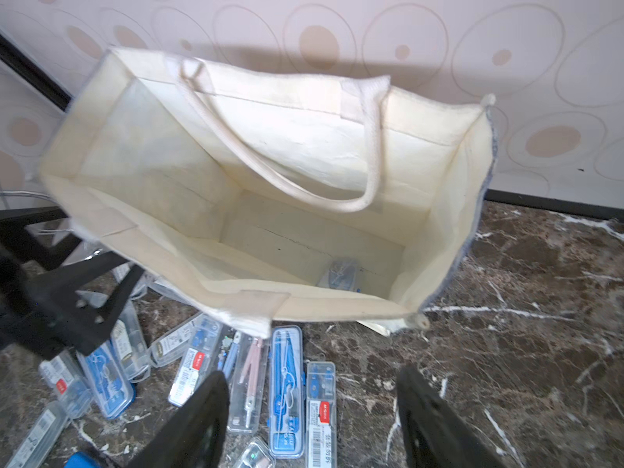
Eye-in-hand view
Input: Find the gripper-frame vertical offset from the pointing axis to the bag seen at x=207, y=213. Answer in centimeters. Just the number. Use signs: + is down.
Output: 8.4
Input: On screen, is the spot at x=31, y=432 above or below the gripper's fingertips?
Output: below
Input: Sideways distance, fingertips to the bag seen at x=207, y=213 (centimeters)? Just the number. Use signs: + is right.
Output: -18.0
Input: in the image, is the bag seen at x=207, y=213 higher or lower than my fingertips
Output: higher
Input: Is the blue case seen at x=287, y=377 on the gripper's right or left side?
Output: left
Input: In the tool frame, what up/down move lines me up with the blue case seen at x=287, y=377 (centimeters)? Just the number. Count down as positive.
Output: 26.3
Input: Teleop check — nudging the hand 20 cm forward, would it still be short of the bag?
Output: yes
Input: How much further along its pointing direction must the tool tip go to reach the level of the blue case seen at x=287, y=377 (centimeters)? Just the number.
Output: 19.3
